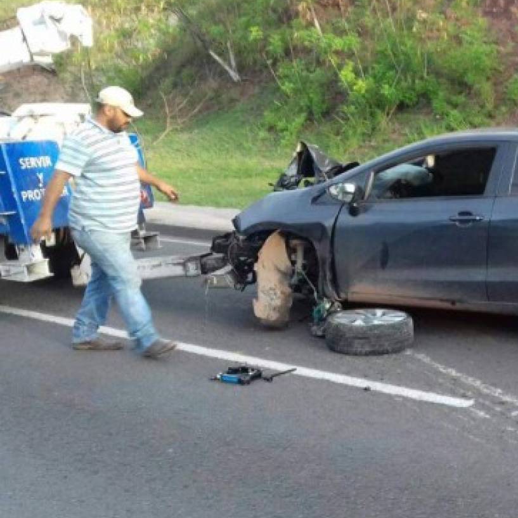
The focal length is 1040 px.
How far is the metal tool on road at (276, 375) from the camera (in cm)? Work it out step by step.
Edge pixels: (260, 377), (296, 370)
Real size ~ 24.0 cm
Size in the image = sqrt((296 - 260)**2 + (377 - 370)**2) = 37 px
Depth = focal length * real size / size in the image = 1040 * 24.0 / 37 = 674.6 cm
